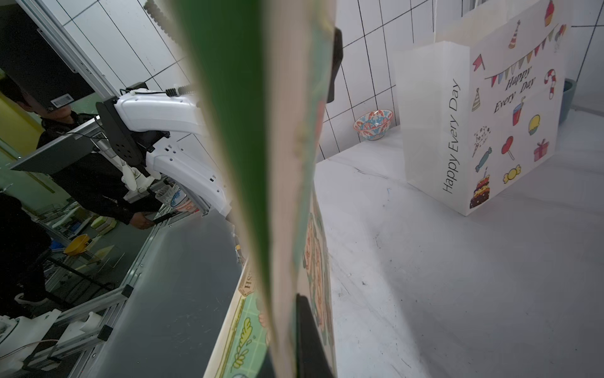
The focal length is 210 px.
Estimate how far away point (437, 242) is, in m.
0.372
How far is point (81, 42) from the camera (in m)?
0.519
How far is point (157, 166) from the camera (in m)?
0.431
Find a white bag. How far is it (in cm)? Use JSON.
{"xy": [479, 89], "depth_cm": 27.8}
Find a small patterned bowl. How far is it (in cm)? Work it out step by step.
Location: (372, 125)
Edges: (366, 113), (385, 132)
Size in pixels = √((385 − 366)² + (132 − 113)²) = 27 px
Actual size ≈ 8.9 cm
Depth = focal length × actual size ÷ size in pixels = 210 × 8.9 ÷ 27 = 69.2 cm
